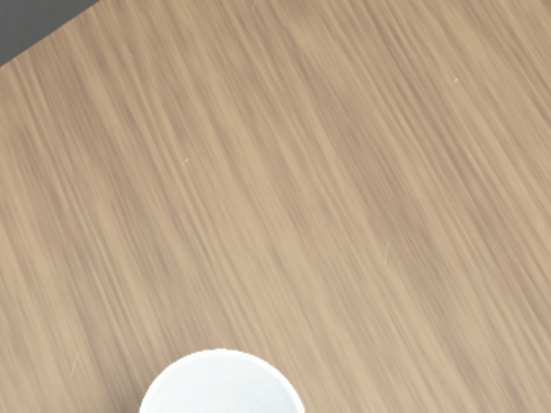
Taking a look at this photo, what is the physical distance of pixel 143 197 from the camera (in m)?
0.70

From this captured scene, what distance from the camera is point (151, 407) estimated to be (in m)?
0.55

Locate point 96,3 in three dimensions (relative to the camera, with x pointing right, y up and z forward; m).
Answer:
(-0.121, 0.136, 0.764)

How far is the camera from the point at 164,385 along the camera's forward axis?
547 mm

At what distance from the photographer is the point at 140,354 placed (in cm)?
65.4

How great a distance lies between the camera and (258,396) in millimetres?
574

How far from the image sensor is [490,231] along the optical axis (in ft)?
2.41

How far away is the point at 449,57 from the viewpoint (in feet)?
2.61

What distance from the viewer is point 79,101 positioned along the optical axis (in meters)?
0.73

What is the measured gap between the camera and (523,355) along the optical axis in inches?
27.44
